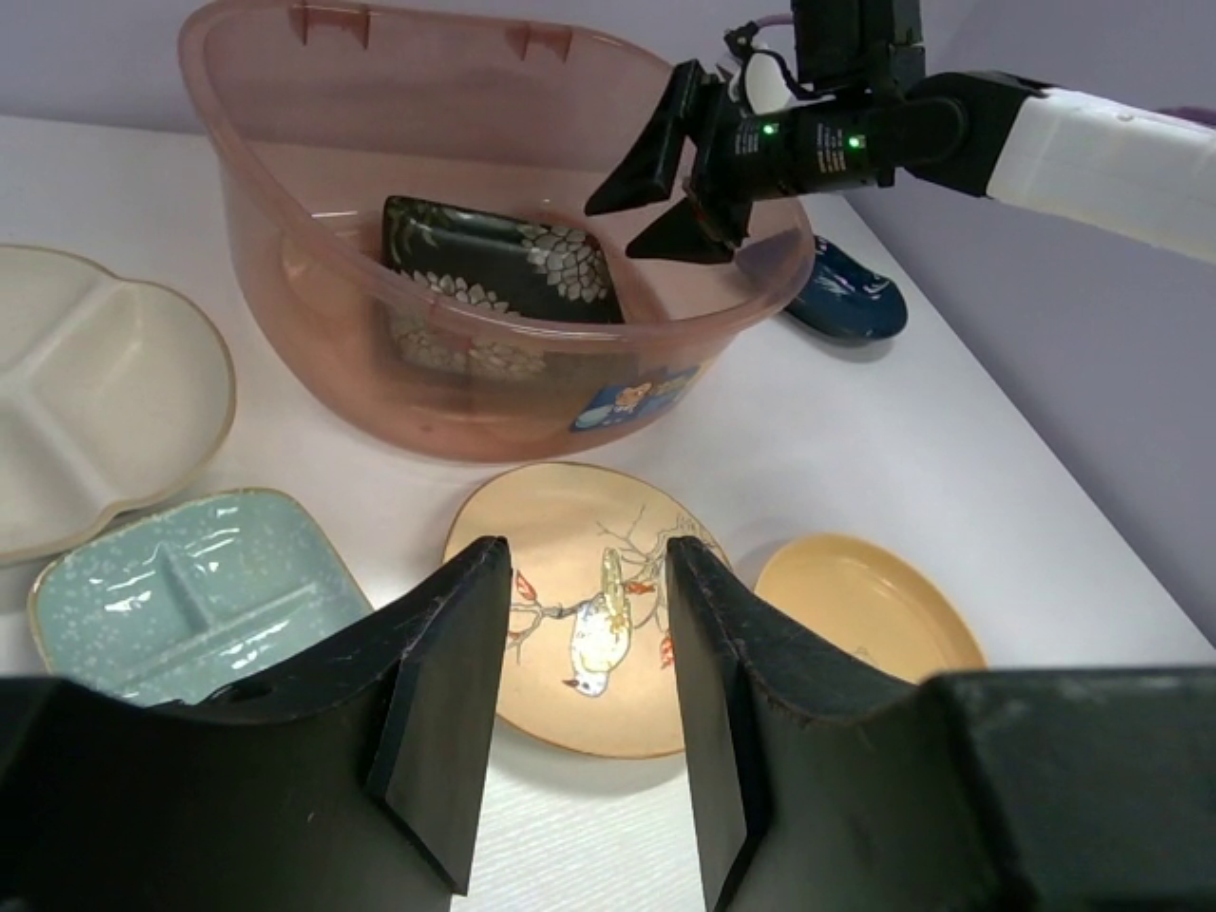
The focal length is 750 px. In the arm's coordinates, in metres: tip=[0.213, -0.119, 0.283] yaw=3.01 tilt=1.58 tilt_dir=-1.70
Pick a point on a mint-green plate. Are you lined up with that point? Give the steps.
Mint-green plate: pixel (181, 599)
Going straight down, the gripper lands at: (391, 851)
Offset right in the picture ≈ -0.125 m
Offset up in the picture ≈ 0.103 m
Picture right, in the arm's axes = (cos(yaw), sin(yaw)) = (cos(3.01), sin(3.01)) = (-0.991, 0.131)
Picture up, in the arm's axes = (-sin(yaw), cos(yaw)) = (-0.131, -0.991)
Move = offset right * picture right + offset up * picture up = -0.125 * (-0.991, 0.131) + 0.103 * (-0.131, -0.991) = (0.110, -0.118) m
New position = tip + move = (0.213, -0.119) + (0.110, -0.118) = (0.323, -0.237) m
Distance to move = sqrt(0.110^2 + (-0.118)^2) = 0.161 m
Lined up (within 0.02 m)? 0.161 >= 0.02, so no
